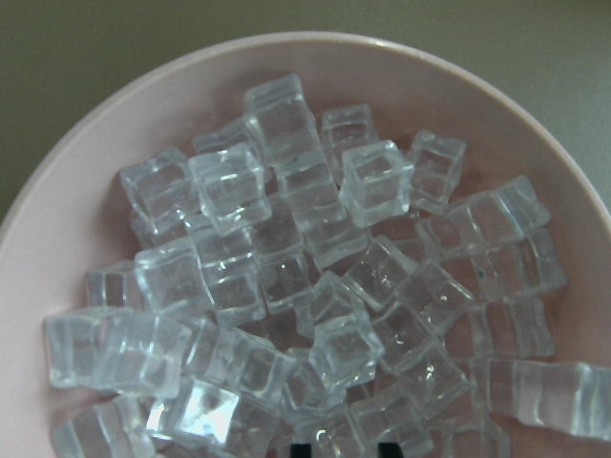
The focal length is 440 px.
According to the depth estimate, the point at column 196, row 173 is 16 centimeters from the camera.
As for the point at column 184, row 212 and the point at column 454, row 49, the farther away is the point at column 454, row 49.
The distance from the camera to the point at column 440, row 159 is 18 centimeters.
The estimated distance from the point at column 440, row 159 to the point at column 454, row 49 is 13 centimeters.
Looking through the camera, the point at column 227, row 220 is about 16 centimeters away.
